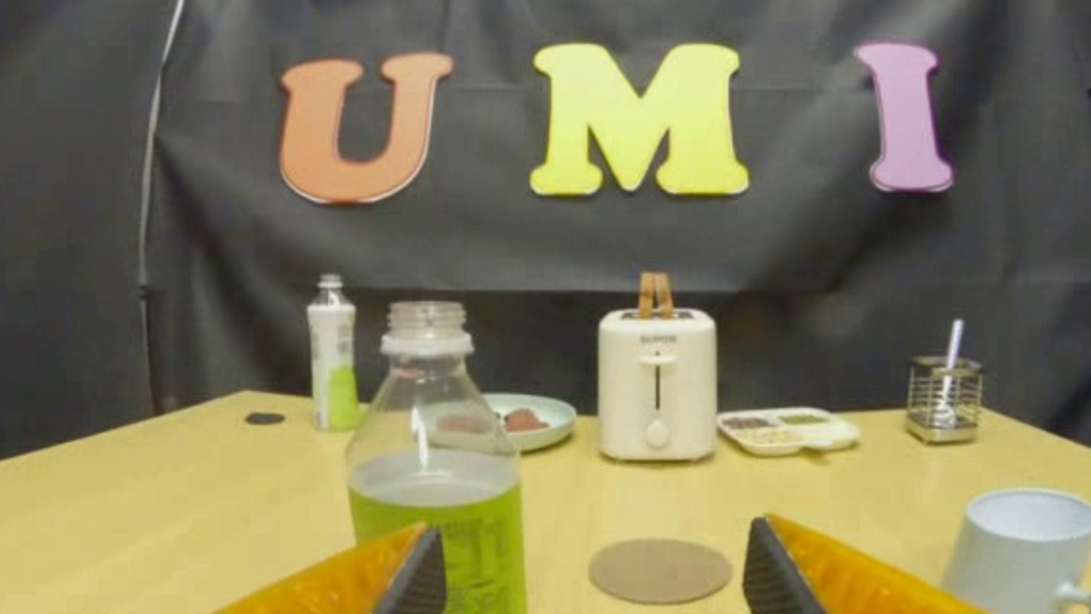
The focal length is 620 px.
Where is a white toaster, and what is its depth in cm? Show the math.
Location: (655, 384)
Opposite edges: (599, 385), (716, 385)
Apparent size = 716 - 599 = 117 px
Actual size ≈ 11.8 cm
Distance = focal length · actual size / apparent size = 620 · 11.8 / 117 = 62.5 cm
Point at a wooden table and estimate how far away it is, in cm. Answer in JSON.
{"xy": [130, 523], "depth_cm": 31.7}
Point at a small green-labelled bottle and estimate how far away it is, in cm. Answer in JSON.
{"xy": [336, 353], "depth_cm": 67.4}
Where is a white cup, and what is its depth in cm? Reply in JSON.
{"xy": [1029, 559], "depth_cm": 19.8}
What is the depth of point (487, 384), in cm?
91.7
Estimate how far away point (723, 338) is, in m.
0.923
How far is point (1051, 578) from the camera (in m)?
0.189
